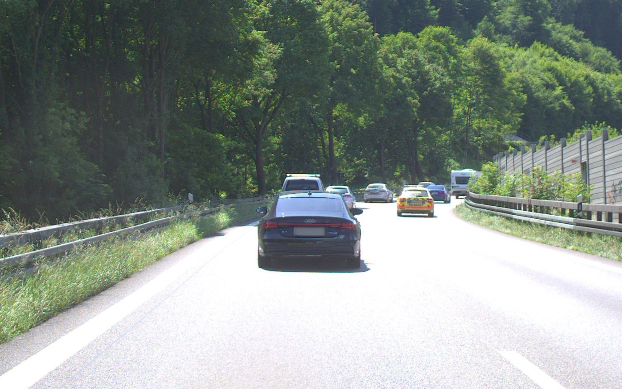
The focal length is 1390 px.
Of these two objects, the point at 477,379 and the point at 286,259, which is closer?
the point at 477,379

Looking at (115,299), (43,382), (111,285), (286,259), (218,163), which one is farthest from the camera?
(218,163)

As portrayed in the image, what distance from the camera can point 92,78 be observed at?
197 feet

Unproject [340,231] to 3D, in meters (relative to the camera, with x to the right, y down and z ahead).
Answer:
(0.51, 0.64, 24.02)

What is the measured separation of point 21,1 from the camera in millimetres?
40264

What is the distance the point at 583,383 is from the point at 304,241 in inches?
523

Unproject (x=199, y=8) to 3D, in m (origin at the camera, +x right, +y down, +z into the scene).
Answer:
(-4.70, -7.81, 58.74)

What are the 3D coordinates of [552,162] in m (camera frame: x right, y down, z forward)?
(9.92, -1.32, 57.00)

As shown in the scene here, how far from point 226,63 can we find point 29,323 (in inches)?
2313

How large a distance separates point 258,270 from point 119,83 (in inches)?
1805

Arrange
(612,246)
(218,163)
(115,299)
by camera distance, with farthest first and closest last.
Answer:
1. (218,163)
2. (612,246)
3. (115,299)

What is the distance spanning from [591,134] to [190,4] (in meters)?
20.6

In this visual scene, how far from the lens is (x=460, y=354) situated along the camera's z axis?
1250cm

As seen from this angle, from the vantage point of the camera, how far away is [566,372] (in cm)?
1137

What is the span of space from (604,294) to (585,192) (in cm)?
2101

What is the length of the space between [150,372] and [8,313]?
2719mm

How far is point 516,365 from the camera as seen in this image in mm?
11763

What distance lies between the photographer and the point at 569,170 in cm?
4710

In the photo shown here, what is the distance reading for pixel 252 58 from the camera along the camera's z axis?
2754 inches

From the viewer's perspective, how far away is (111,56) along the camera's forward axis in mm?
57495

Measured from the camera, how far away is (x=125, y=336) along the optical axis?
44.9ft

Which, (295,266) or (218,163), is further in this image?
(218,163)
